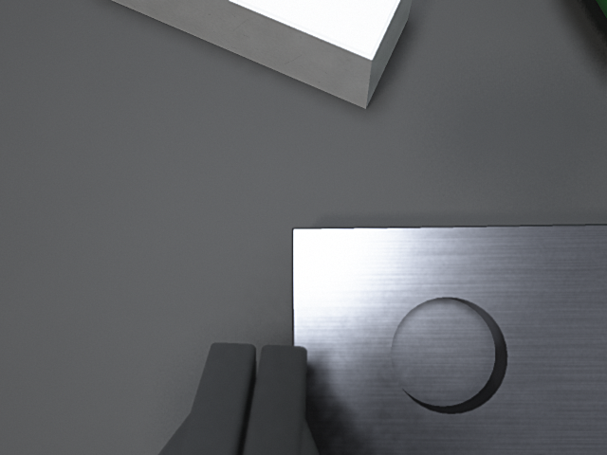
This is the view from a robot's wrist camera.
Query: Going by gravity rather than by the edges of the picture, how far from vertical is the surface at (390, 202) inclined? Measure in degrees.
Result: 90
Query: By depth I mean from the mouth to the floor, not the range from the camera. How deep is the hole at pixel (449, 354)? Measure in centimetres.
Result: 1.1
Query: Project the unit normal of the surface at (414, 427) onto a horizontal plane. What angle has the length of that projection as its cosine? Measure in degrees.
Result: 90
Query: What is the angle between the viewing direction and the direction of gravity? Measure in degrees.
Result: 8
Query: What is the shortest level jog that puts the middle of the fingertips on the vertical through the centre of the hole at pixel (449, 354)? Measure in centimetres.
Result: 4.0
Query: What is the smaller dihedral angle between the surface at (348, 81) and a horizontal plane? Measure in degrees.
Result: 90
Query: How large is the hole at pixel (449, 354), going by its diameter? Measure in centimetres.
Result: 2.6
